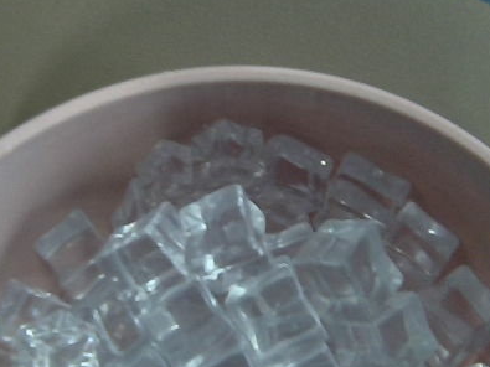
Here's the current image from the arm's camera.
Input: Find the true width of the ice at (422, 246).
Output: 2.0 cm
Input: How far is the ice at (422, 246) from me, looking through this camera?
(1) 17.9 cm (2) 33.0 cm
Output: (1) 17.9 cm
